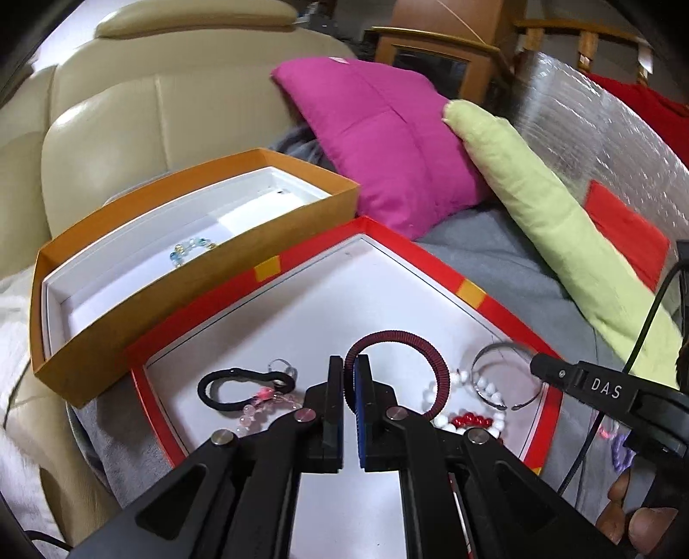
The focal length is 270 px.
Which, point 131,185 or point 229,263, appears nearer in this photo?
point 229,263

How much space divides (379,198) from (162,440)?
1.032 feet

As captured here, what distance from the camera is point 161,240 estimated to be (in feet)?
0.811

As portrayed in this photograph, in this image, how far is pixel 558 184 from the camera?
0.892 ft

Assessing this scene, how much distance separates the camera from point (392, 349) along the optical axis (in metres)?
0.199

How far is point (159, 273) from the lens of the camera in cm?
21.6

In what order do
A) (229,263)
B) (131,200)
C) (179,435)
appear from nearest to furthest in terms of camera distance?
(179,435)
(229,263)
(131,200)

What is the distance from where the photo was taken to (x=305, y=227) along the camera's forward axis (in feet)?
0.801

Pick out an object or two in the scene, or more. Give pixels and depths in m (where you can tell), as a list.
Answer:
- dark red ribbed bracelet (431, 357)
- pink bead bracelet (259, 413)
- small blue-bead bracelet (187, 247)
- orange box (129, 297): 0.132 m
- light green pillow (560, 228): 0.281 m
- beige leather sofa (108, 121)

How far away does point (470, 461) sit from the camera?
0.055 meters

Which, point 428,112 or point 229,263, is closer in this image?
point 229,263

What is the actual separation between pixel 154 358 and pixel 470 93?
2.984ft

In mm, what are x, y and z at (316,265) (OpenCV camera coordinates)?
(-27, -28, 252)

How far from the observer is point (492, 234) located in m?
0.366

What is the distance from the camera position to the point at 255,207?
30.3 cm

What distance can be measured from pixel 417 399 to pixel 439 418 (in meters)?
0.022

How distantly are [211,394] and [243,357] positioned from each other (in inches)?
1.47

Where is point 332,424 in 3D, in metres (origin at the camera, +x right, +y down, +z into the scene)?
(-0.004, 0.040, 0.075)
